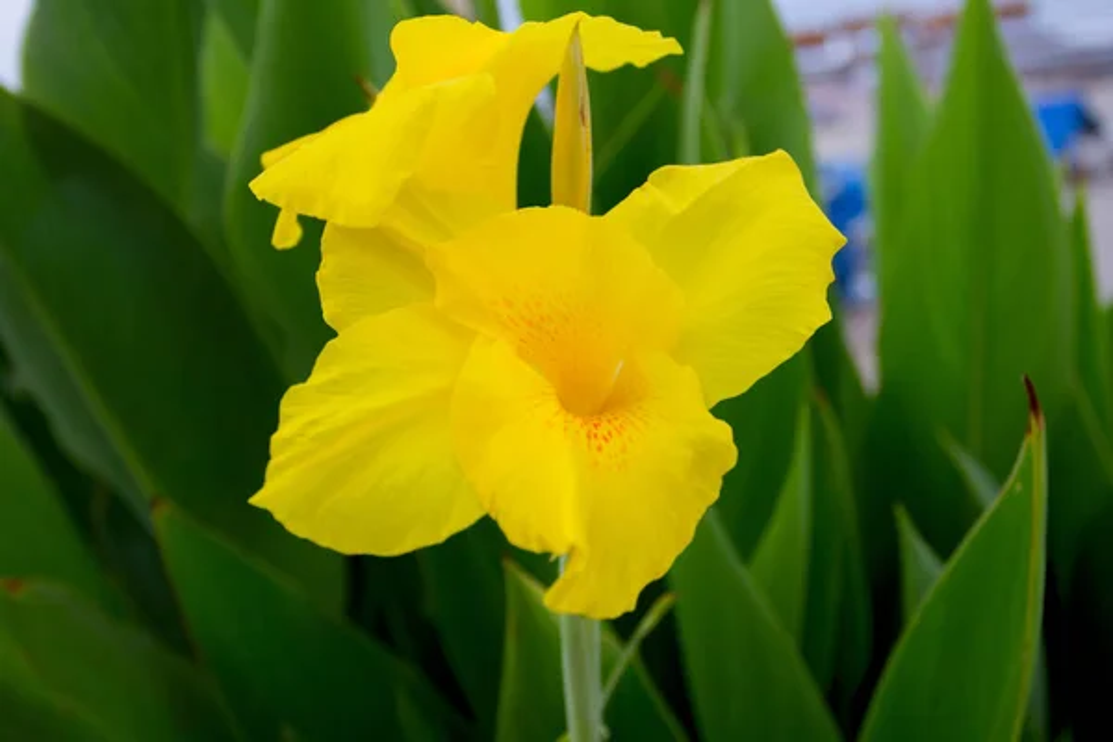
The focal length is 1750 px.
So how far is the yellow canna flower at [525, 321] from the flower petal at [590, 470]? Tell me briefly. 4.2 cm
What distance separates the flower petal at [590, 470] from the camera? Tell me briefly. Around 33.6 cm.
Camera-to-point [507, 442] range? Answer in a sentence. It's roughly 33.7 cm from the lens.
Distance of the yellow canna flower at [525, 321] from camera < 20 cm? no
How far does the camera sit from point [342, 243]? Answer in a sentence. It's 36.2 cm away.
